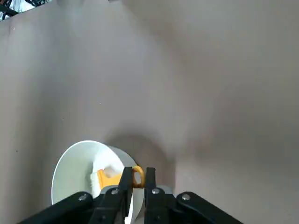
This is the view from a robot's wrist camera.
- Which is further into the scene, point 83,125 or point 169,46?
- Point 83,125 is deeper.
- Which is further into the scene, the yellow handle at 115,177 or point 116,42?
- Point 116,42 is deeper.
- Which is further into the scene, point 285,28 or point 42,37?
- Point 42,37 is deeper.
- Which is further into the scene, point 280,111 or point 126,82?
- Point 126,82 is deeper.
